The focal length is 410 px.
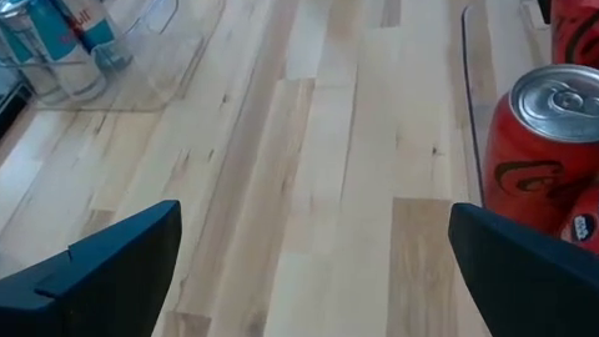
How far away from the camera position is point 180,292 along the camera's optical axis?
1.095 ft

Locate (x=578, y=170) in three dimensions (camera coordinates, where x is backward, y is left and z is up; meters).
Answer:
(-0.212, -0.142, -0.001)

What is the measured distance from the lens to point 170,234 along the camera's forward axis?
3.86 inches

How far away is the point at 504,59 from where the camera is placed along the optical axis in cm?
40.7

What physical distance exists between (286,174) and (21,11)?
325mm

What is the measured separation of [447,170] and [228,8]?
385 millimetres

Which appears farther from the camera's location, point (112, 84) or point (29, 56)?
point (112, 84)

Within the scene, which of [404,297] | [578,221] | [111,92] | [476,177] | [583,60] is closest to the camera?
[578,221]

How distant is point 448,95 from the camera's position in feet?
1.298

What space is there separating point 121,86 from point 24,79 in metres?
0.118

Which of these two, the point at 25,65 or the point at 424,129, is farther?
the point at 25,65

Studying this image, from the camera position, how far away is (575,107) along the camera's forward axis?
0.691ft

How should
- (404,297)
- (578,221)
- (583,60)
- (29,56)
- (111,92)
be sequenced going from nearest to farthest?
(578,221), (583,60), (404,297), (29,56), (111,92)

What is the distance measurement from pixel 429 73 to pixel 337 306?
25.3 cm

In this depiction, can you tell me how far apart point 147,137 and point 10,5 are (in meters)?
0.196

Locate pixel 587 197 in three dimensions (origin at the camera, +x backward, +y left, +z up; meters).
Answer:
(-0.194, -0.133, -0.013)

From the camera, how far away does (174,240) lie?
0.101m

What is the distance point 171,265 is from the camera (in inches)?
3.96

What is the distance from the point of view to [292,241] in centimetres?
34.0

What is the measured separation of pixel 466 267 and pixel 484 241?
0.012 meters

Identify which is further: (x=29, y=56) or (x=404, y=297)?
(x=29, y=56)

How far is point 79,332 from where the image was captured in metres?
0.062

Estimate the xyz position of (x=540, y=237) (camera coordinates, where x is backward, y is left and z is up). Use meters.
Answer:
(-0.085, -0.049, -0.014)
